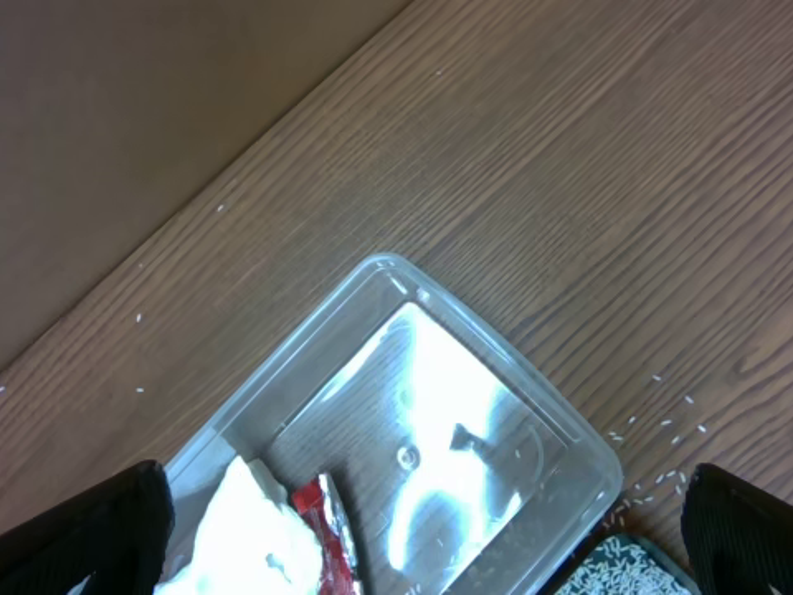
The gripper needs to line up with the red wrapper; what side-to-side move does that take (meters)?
0.072 meters left
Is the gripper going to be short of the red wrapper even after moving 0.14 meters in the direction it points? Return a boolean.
true
